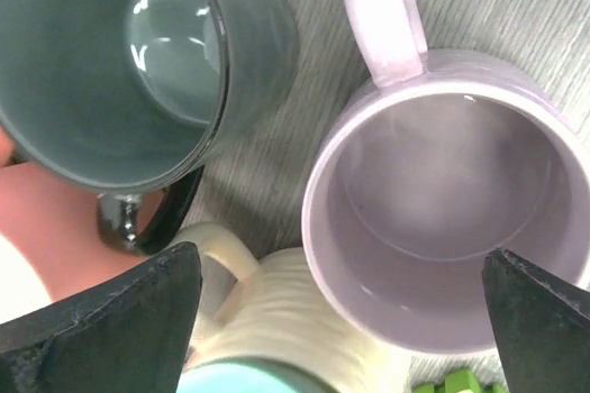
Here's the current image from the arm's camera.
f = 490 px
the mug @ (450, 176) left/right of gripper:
right
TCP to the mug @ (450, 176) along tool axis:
7.2 centimetres
